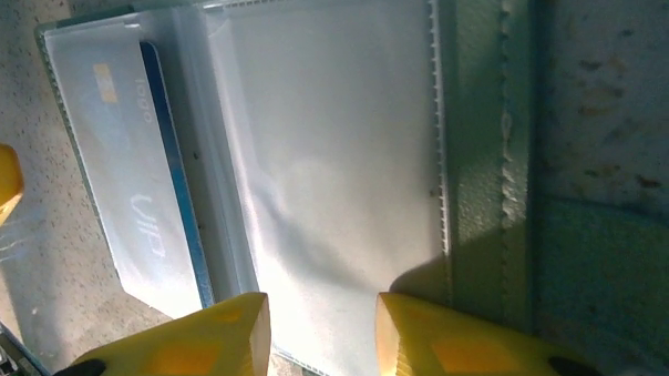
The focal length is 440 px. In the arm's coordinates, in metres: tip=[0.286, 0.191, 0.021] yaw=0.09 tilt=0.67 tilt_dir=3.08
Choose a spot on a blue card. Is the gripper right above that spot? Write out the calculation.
Blue card: pixel (126, 172)
Where the gripper would land: (341, 297)
Gap right in the picture ≈ -0.074 m
Gap up in the picture ≈ 0.014 m
Picture right, in the arm's axes = (cos(yaw), sin(yaw)) = (cos(0.09), sin(0.09)) = (0.996, 0.090)
Picture up, in the arm's axes = (-sin(yaw), cos(yaw)) = (-0.090, 0.996)
Move = gap right × picture right + gap up × picture up = -0.074 × (0.996, 0.090) + 0.014 × (-0.090, 0.996) = (-0.075, 0.007) m
New position = tip + move = (0.286, 0.191) + (-0.075, 0.007) = (0.211, 0.198) m
Length of the move = √((-0.075)² + 0.007²) = 0.075 m
Lined up (within 0.02 m)? 0.075 ≥ 0.02, so no
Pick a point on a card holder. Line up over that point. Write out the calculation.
Card holder: pixel (481, 105)
Where the gripper would land: (341, 297)
Gap right in the picture ≈ 0.025 m
Gap up in the picture ≈ 0.048 m
Picture right, in the arm's axes = (cos(yaw), sin(yaw)) = (cos(0.09), sin(0.09)) = (0.996, 0.090)
Picture up, in the arm's axes = (-sin(yaw), cos(yaw)) = (-0.090, 0.996)
Move = gap right × picture right + gap up × picture up = 0.025 × (0.996, 0.090) + 0.048 × (-0.090, 0.996) = (0.021, 0.050) m
New position = tip + move = (0.286, 0.191) + (0.021, 0.050) = (0.307, 0.241) m
Length of the move = √(0.021² + 0.050²) = 0.054 m
Lined up already (within 0.02 m)? 0.054 ≥ 0.02, so no
